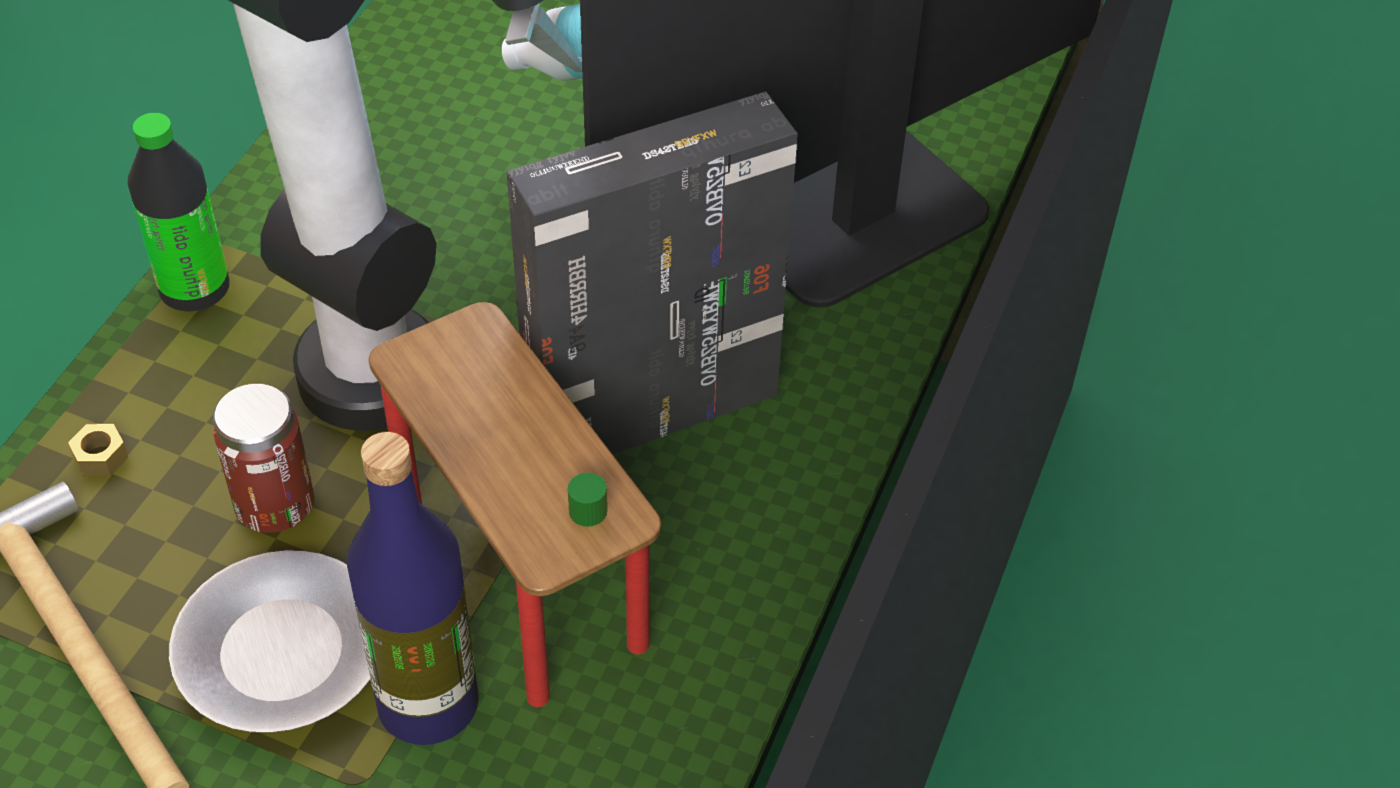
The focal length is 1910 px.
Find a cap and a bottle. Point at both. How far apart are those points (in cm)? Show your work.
Cap: at (587, 499), depth ~ 131.1 cm
Bottle: at (411, 604), depth ~ 127.3 cm
Gap across the image ~ 13.3 cm
Depth gap = 131.1 - 127.3 = 3.8 cm
Total distance = sqrt(gap across the image**2 + depth gap**2) = sqrt(13.3**2 + 3.8**2) = 13.8 cm
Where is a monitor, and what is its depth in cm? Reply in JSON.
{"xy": [832, 103], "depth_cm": 164.9}
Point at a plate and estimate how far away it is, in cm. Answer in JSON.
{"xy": [270, 643], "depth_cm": 146.2}
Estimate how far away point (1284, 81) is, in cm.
284.6
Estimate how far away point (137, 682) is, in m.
1.442
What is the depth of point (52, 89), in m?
2.781
